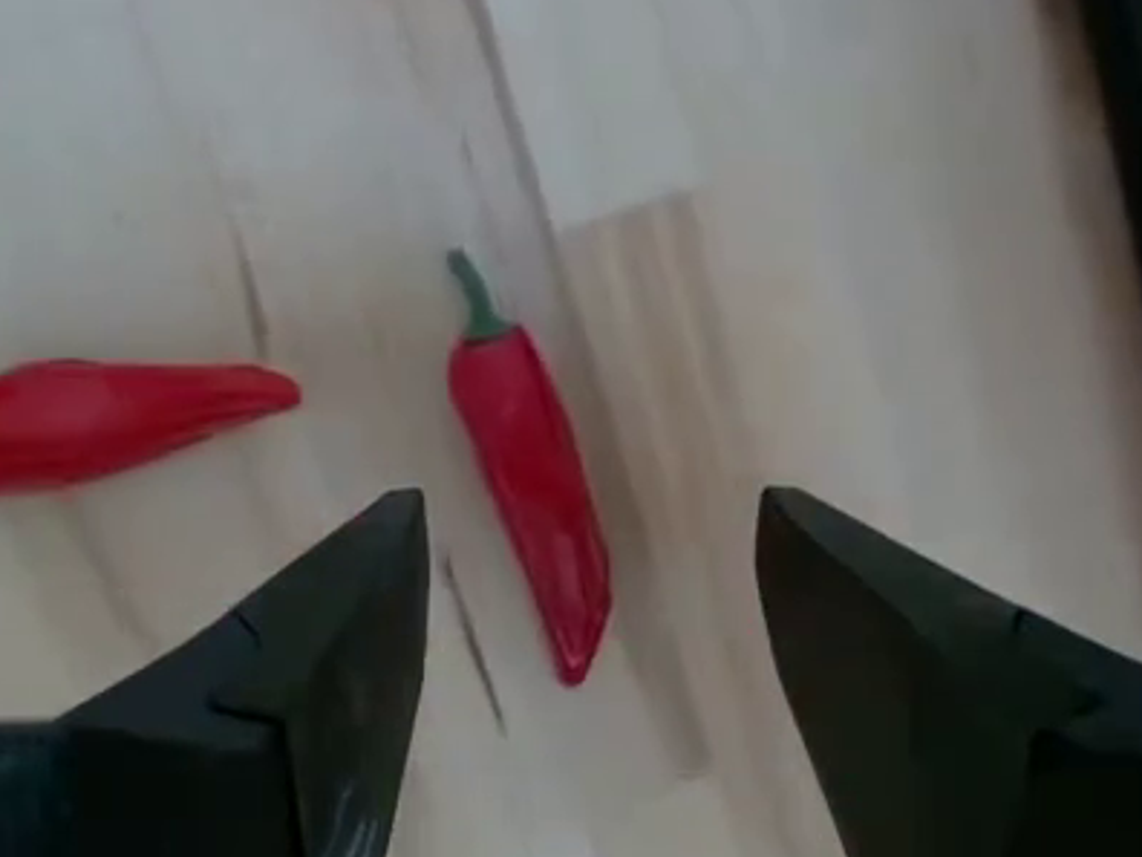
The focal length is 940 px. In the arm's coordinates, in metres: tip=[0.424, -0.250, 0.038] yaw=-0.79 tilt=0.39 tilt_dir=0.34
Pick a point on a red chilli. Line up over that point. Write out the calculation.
Red chilli: at (503, 388)
Spot straight below the gripper: (545, 501)
Error right in the picture ~ -0.006 m
Error up in the picture ~ 0.016 m
Picture right, in the arm's axes = (cos(yaw), sin(yaw)) = (cos(-0.79), sin(-0.79)) = (0.704, -0.710)
Picture up, in the arm's axes = (-sin(yaw), cos(yaw)) = (0.710, 0.704)
Move = error right * picture right + error up * picture up = -0.006 * (0.704, -0.710) + 0.016 * (0.710, 0.704) = (0.007, 0.016) m
New position = tip + move = (0.424, -0.250) + (0.007, 0.016) = (0.431, -0.234) m
Distance to move = sqrt(0.007**2 + 0.016**2) = 0.017 m
Lined up already (within 0.02 m)? 0.017 < 0.02, so yes
